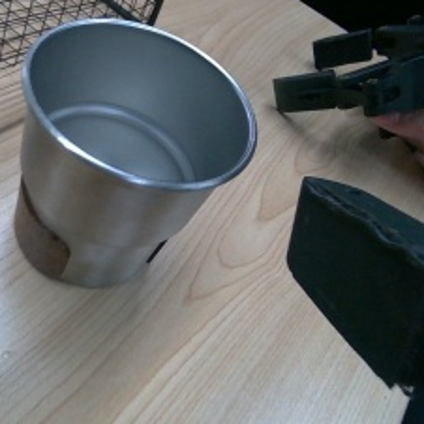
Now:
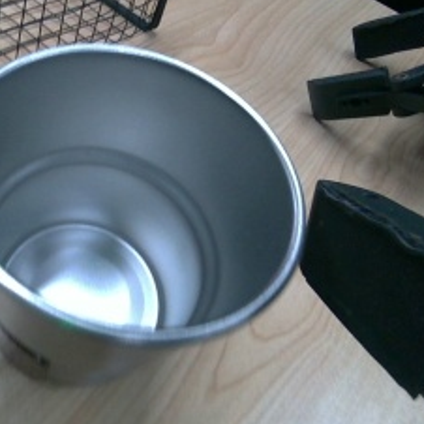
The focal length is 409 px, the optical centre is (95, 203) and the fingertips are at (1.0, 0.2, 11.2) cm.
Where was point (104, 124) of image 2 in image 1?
[116, 84]
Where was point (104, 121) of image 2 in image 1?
[116, 81]
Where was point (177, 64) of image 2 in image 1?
[174, 38]
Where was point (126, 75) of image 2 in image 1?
[137, 45]
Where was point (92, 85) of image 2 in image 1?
[111, 51]
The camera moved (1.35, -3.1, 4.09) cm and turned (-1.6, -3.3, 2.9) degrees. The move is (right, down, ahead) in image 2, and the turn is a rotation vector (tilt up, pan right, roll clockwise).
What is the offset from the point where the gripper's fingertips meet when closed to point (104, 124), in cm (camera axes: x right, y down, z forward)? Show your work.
Match in image 1: (116, 84)
Lens distortion: small
Corrected for the turn = (116, 84) rotated by (1.6, 3.3, -2.9) degrees = (134, 69)
Shift in y = 69 - 124 = -55 px
Pixels from centre = 69 - 203 = -134 px
Depth = (focal length * move down - pixels from centre * move ahead) / shift = (409 * (-3.1) - (-134) * 4.09) / (-55) = (-1267.9 - (-548.06)) / (-55) = -719.84 / (-55) = 13.1 cm
Right of the camera = (x - centre x) * depth / focal length = (104 - 95) * 13.1 / 409 = 0.3 cm
Down from the camera = (y - centre y) * depth / focal length = (124 - 203) * 13.1 / 409 = -2.5 cm
From the fingertips = (right, down, depth) - fingertips = (0.3, -2.5, 13.1) - (1.0, 0.2, 11.2) = (-0.7, -2.7, 1.9) cm
Between the fingers? no
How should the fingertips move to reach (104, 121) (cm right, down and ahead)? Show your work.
Match in image 1: (116, 81)
Lens distortion: small
Corrected for the turn = (116, 81) rotated by (1.6, 3.3, -2.9) degrees = (133, 66)
Shift in y = 66 - 121 = -55 px
Pixels from centre = 66 - 203 = -137 px
Depth = (focal length * move down - pixels from centre * move ahead) / shift = (409 * (-3.1) - (-137) * 4.09) / (-55) = (-1267.9 - (-560.33)) / (-55) = -707.57 / (-55) = 12.9 cm
Right of the camera = (x - centre x) * depth / focal length = (104 - 95) * 12.9 / 409 = 0.3 cm
Down from the camera = (y - centre y) * depth / focal length = (121 - 203) * 12.9 / 409 = -2.6 cm
From the fingertips = (right, down, depth) - fingertips = (0.3, -2.6, 12.9) - (1.0, 0.2, 11.2) = (-0.7, -2.8, 1.7) cm
Between the fingers? no
